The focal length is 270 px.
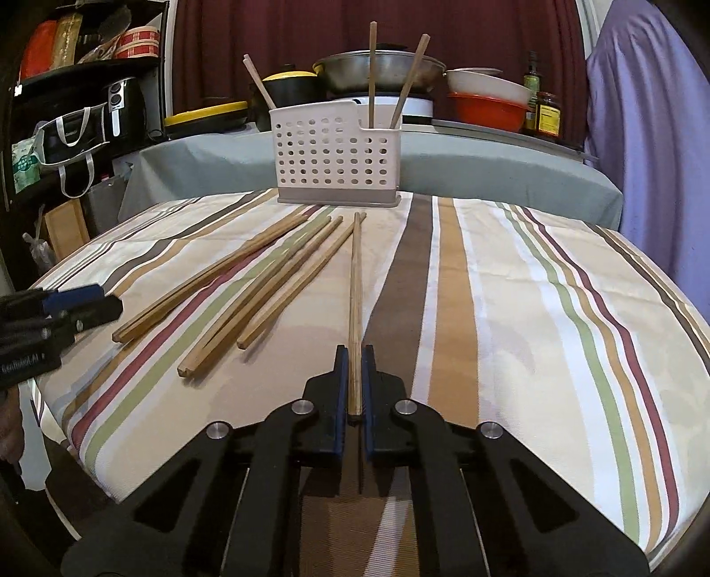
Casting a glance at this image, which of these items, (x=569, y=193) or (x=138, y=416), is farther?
(x=569, y=193)

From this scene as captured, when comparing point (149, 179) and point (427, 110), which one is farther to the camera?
point (149, 179)

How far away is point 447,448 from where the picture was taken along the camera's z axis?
0.060 m

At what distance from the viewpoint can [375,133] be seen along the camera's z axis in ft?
1.010

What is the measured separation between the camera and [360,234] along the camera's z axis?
273mm

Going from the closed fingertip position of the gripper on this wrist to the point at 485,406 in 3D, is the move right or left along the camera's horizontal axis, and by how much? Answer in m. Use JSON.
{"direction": "right", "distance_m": 0.058}

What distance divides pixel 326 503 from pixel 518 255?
25.5 cm

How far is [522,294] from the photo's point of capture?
0.586 ft

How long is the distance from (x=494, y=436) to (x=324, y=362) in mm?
91

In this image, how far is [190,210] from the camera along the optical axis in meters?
0.410

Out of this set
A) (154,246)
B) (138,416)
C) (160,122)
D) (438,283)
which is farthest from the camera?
(160,122)

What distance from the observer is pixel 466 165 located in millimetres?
436

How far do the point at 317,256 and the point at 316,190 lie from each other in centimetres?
17.7

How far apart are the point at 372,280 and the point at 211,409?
5.37 inches

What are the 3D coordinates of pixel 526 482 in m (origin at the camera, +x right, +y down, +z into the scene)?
(0.044, 0.051, 0.046)

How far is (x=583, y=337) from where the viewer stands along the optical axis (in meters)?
0.133

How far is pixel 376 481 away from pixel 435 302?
0.394 feet

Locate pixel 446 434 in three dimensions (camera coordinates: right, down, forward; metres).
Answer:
(0.025, 0.041, 0.065)

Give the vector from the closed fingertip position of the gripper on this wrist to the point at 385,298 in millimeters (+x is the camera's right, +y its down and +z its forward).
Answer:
(18, -28, 50)

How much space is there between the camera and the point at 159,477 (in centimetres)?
4.2

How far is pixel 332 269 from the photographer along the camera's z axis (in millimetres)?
214

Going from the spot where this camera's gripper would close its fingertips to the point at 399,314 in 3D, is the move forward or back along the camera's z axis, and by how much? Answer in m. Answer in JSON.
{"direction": "forward", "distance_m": 0.035}

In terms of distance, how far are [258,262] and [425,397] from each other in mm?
177

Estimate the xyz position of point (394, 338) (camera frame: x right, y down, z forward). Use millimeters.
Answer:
(21, 29, 147)

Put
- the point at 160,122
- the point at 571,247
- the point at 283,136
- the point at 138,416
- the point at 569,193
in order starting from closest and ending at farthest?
the point at 138,416 → the point at 571,247 → the point at 283,136 → the point at 569,193 → the point at 160,122

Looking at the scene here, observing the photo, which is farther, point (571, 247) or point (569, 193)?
point (569, 193)

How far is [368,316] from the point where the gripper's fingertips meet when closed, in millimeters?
39
